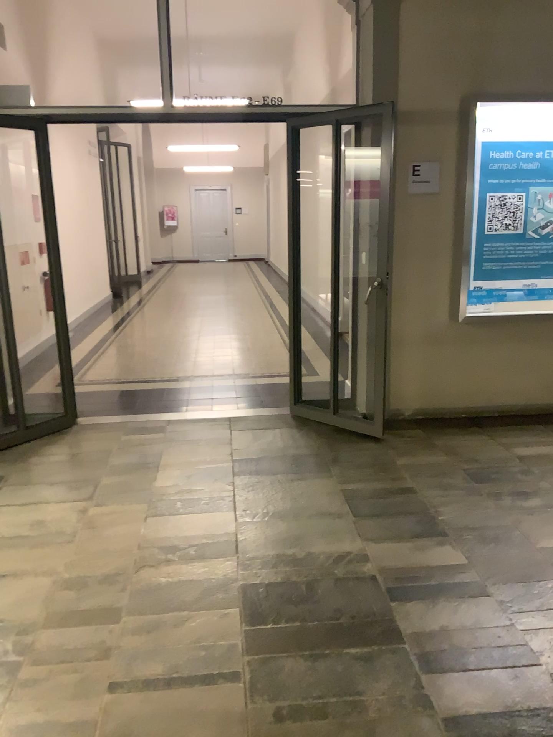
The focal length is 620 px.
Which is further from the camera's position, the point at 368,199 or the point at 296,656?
the point at 368,199

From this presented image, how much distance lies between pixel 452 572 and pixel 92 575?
1527 millimetres

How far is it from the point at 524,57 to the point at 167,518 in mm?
3663

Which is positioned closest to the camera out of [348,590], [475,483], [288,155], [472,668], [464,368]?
[472,668]

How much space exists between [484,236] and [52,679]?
12.0ft

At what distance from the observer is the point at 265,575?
2609 mm

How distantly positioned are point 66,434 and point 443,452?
2.54m

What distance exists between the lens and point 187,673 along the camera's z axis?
6.74ft

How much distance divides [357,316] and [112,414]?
198 cm

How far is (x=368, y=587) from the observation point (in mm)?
2516

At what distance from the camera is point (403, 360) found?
448cm

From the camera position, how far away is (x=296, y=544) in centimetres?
286

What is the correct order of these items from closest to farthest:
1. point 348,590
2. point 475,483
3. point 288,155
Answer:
point 348,590 < point 475,483 < point 288,155

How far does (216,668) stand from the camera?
6.82ft

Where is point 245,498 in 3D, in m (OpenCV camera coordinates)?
(-0.16, 0.74, 3.31)

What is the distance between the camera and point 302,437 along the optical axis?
13.7 feet

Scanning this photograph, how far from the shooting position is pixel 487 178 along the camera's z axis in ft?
13.9

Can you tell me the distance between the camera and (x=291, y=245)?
4.31 meters

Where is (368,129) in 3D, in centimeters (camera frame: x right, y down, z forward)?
(57, -140, 373)

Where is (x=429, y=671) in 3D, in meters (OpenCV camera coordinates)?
(0.52, 1.04, 2.06)

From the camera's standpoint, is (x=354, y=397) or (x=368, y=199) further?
(x=354, y=397)

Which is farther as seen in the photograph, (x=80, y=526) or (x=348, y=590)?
(x=80, y=526)

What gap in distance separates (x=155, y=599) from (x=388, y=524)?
1194mm
